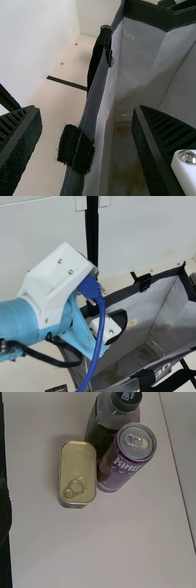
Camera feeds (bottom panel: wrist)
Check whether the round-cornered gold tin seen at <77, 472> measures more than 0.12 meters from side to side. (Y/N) N
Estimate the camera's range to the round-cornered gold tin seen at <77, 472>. about 0.452 meters
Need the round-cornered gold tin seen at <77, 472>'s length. about 0.104 meters
